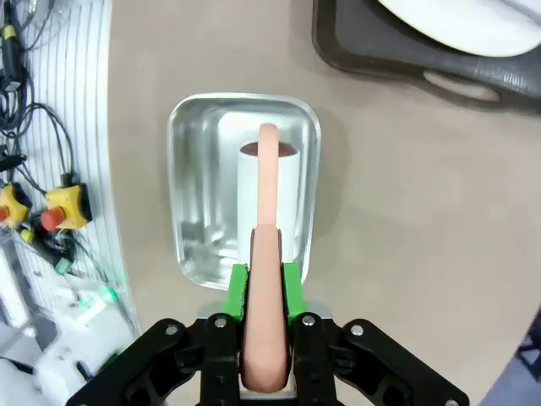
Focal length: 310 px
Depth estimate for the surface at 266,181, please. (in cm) 17.0 centimetres.
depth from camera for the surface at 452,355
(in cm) 34.2 centimetres.
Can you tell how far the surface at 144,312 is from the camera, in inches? 16.2 inches.
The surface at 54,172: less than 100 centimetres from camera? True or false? True.
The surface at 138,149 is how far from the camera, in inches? 12.7 inches.
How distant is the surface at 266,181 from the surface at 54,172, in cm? 58.8 centimetres.
